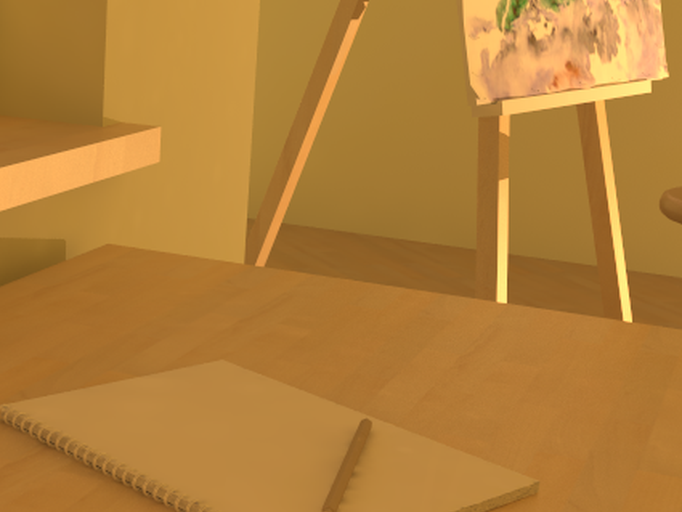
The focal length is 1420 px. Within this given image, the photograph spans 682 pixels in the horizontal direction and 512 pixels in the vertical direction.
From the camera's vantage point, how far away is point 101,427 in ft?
3.10

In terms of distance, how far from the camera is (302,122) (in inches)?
144

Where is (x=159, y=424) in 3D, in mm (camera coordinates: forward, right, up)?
(962, -123, -115)

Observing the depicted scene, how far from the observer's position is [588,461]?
3.25ft

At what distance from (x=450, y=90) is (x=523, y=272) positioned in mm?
691

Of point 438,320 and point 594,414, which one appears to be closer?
point 594,414

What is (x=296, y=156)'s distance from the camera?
369 cm

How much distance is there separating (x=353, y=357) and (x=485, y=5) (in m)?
1.86

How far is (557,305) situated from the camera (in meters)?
4.35

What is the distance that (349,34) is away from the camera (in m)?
3.57

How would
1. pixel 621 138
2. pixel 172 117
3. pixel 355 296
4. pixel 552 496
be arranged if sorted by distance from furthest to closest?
pixel 621 138
pixel 172 117
pixel 355 296
pixel 552 496

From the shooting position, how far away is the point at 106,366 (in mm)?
1104

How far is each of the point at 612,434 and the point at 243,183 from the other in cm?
101

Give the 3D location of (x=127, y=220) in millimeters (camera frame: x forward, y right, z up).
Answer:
(1638, -248, 41)

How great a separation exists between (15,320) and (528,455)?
468mm

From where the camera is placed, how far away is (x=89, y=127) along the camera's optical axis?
1.53 metres

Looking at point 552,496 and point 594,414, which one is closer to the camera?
point 552,496

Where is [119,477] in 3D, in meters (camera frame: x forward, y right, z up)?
(0.89, -0.14, -0.14)

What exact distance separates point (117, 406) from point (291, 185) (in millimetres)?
2769

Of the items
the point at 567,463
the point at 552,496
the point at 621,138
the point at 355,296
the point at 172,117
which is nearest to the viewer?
the point at 552,496

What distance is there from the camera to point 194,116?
1786mm

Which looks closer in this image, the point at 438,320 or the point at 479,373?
the point at 479,373

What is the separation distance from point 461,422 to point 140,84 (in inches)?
28.7
